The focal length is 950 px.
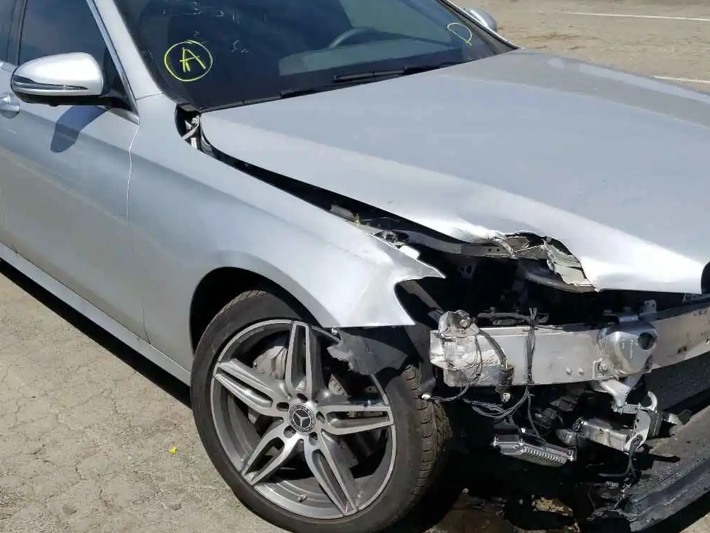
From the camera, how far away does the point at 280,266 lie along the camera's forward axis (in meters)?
2.67

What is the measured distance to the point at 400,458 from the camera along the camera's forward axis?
266 centimetres

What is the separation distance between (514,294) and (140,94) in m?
1.55

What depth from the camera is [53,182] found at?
376 cm

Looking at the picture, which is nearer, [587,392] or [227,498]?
[587,392]

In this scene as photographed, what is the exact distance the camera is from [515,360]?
8.05 feet

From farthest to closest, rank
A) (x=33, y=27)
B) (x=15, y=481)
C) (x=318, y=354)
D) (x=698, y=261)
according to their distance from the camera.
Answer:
(x=33, y=27), (x=15, y=481), (x=318, y=354), (x=698, y=261)

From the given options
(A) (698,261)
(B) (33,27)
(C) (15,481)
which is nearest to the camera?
(A) (698,261)

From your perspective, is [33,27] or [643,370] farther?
[33,27]

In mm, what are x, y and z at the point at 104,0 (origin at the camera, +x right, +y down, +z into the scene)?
(-948, -1010, 3598)

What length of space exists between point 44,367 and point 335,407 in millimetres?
1947

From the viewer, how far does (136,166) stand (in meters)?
3.26

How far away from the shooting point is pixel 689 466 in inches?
105

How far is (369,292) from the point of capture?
2.49 m

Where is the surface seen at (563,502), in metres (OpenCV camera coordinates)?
(0.68, 0.77, 3.10)

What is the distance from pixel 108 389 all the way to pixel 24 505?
0.79m

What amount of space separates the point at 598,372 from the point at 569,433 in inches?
8.3

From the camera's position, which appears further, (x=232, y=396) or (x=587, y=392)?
(x=232, y=396)

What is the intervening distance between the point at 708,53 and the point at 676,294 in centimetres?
1004

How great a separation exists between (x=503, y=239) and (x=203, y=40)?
5.31 ft

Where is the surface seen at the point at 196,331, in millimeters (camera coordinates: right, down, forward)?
(-529, 218, 3217)

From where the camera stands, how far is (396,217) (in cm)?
267

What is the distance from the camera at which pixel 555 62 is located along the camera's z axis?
13.3 feet
